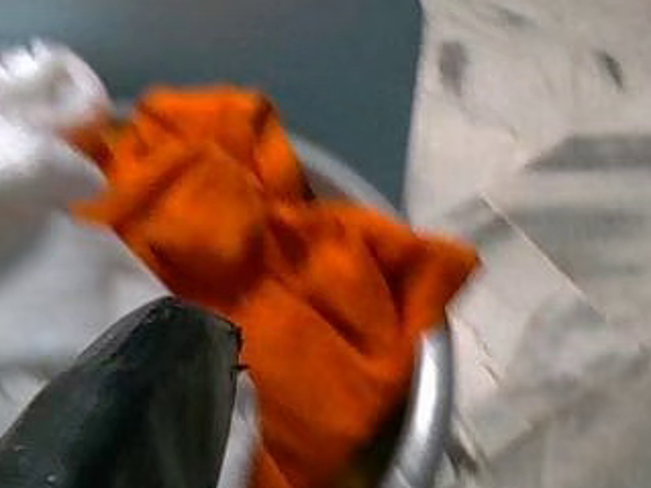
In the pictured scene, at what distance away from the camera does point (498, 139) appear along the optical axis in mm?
1248

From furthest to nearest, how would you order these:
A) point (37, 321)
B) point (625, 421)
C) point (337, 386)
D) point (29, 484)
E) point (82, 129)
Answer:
point (625, 421), point (82, 129), point (337, 386), point (37, 321), point (29, 484)

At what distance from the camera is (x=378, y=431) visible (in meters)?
0.315

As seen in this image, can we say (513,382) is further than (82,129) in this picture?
Yes

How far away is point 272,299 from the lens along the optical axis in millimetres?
339

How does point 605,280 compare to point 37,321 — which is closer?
point 37,321

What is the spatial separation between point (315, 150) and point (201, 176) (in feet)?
0.239

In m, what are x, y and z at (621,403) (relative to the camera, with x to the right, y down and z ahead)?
(0.344, 0.185, 0.918)

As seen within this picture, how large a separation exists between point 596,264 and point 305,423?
84.0 cm

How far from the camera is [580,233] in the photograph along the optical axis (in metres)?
1.102

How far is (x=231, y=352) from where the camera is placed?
0.347 ft

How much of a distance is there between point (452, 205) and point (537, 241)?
0.135 metres

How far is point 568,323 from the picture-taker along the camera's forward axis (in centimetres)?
100.3

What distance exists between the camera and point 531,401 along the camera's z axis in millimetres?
935

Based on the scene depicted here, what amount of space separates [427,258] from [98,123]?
15.6 cm

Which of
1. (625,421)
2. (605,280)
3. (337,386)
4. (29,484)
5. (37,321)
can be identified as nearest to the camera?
(29,484)

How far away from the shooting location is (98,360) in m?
0.082

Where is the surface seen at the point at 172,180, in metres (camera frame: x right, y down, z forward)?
(-0.060, -0.025, 0.347)

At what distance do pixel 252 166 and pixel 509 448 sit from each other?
62.2 centimetres

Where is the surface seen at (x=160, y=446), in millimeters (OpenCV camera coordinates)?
(-15, 19, 78)

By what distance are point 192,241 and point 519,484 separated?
65.1cm

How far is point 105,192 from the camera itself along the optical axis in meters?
0.326

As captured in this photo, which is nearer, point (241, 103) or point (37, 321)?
point (37, 321)
